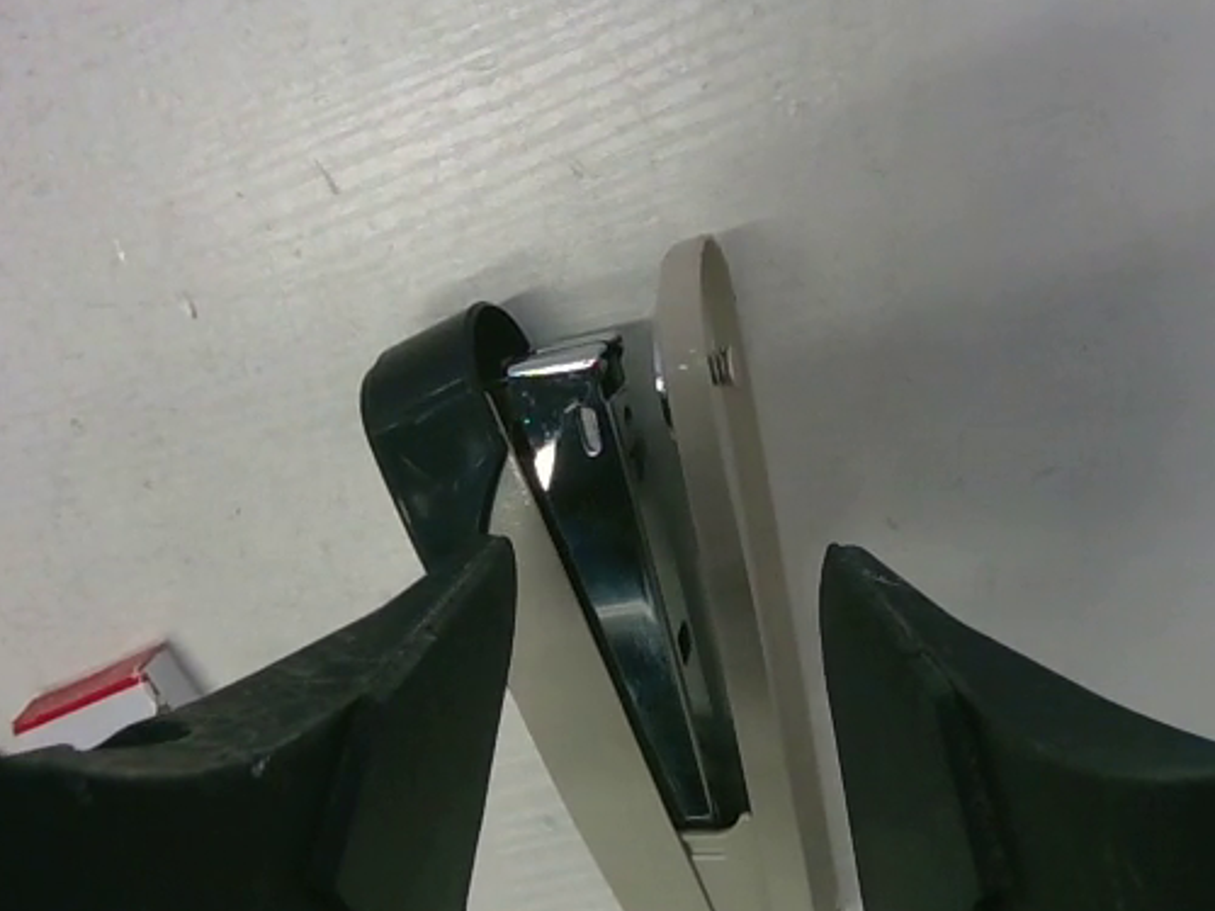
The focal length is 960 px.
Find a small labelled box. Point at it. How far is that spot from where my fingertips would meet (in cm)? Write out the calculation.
Where the fingertips would meet: at (666, 559), depth ≈ 14.9 cm
Small labelled box: at (76, 715), depth ≈ 20.3 cm
Forward = object depth − fingertip depth = 20.3 − 14.9 = 5.4 cm
Right of the fingertips ≈ -12.8 cm
Down from the fingertips ≈ 4.1 cm
Straight-line distance = √(forward² + right² + down²) = √(5.4² + (-12.8)² + 4.1²) = 14.5 cm
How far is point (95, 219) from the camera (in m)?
0.178
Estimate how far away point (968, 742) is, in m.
0.077
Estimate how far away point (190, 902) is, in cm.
5.5
